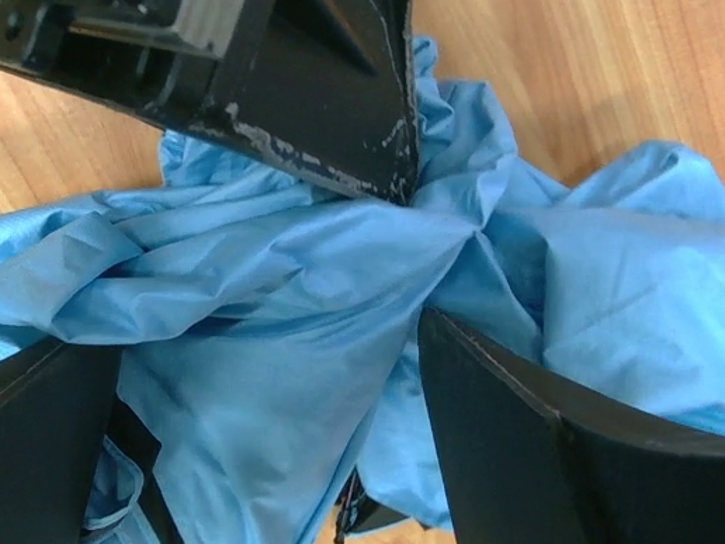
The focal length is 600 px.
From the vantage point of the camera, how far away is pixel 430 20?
0.169 m

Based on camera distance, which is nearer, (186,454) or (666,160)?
(186,454)

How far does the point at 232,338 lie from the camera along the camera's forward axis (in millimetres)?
131

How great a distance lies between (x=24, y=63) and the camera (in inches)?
2.34

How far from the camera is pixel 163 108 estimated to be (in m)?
0.061

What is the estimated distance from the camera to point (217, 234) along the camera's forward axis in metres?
0.127

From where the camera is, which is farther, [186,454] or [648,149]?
[648,149]

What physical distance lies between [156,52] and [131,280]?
0.222 feet

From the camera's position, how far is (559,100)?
18.5 cm

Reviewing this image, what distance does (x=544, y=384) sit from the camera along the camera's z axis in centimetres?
10.0

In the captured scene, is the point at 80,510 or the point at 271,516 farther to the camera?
the point at 271,516

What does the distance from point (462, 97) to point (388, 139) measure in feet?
0.142

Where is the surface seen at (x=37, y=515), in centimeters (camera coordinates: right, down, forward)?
(-5.3, 4.0, 9.2)

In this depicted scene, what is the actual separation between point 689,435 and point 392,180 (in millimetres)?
70

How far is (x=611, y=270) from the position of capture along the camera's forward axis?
0.465ft

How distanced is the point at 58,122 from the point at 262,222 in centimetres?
7.6

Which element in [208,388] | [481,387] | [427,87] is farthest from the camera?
[427,87]

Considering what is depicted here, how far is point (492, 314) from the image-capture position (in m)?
0.145

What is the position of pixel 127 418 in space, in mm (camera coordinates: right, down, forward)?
(-55, 35, 136)

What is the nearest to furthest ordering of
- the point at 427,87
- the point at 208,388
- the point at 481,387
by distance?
the point at 481,387, the point at 208,388, the point at 427,87

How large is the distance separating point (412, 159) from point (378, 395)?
0.182 ft

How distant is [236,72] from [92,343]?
75 mm

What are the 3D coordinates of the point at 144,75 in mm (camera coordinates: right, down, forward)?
(-23, -21, 61)
